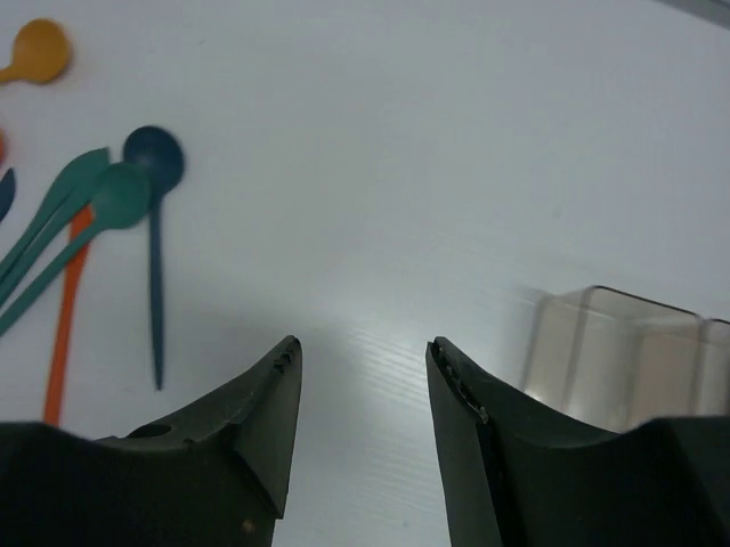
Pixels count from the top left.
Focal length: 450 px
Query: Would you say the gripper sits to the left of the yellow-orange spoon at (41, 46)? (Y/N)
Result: N
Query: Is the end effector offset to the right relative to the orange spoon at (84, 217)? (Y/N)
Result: Y
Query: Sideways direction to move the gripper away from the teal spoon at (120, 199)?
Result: right
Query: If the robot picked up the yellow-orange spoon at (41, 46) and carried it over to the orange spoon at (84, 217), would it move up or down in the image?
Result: down
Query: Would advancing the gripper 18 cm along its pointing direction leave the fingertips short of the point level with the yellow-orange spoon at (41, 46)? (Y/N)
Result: Y
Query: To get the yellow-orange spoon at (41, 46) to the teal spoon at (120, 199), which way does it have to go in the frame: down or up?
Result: down
